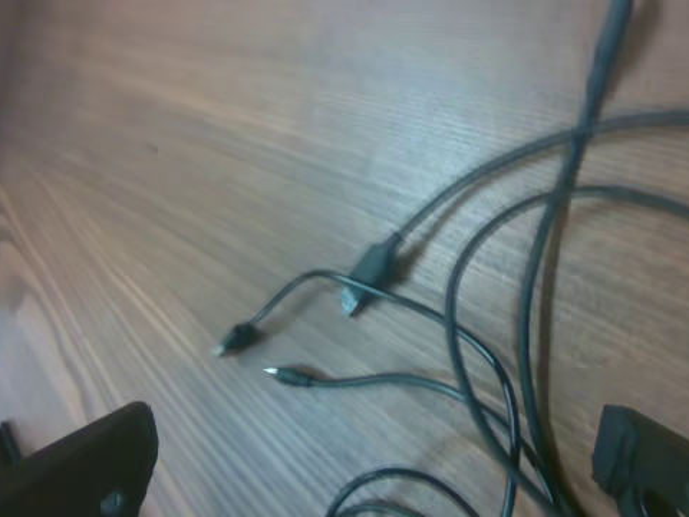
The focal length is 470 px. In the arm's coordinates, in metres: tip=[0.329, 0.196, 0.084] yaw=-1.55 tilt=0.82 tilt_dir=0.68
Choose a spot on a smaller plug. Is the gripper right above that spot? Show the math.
Smaller plug: pixel (241, 336)
Spot straight below the gripper: (521, 393)
Error right in the image ~ -0.157 m
Error up in the image ~ 0.022 m
Image right, in the arm's axes = (cos(yaw), sin(yaw)) = (cos(-1.55), sin(-1.55)) = (0.021, -1.000)
Image up, in the arm's axes = (-sin(yaw), cos(yaw)) = (1.000, 0.021)
Move = error right * image right + error up * image up = -0.157 * (0.021, -1.000) + 0.022 * (1.000, 0.021) = (0.019, 0.157) m
Goal = tip + move = (0.329, 0.196) + (0.019, 0.157) = (0.348, 0.353) m
Distance to move = sqrt(0.019**2 + 0.157**2) = 0.158 m
Lined up (within 0.02 m)? 0.158 >= 0.02, so no
